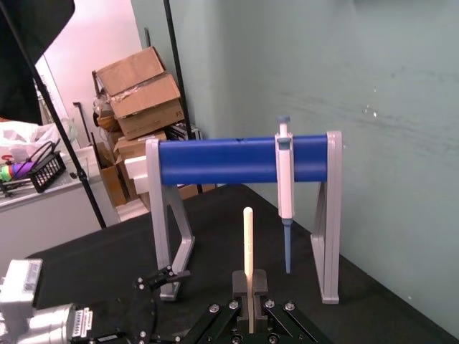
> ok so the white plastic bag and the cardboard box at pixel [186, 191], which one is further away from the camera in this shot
cardboard box
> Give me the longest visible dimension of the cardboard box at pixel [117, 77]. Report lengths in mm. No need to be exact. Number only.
351
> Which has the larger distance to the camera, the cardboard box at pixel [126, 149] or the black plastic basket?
cardboard box
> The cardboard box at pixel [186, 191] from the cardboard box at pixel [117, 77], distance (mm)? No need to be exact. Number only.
763
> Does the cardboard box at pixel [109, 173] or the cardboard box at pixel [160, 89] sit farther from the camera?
cardboard box at pixel [109, 173]
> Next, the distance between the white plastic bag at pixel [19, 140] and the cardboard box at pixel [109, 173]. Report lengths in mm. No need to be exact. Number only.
892
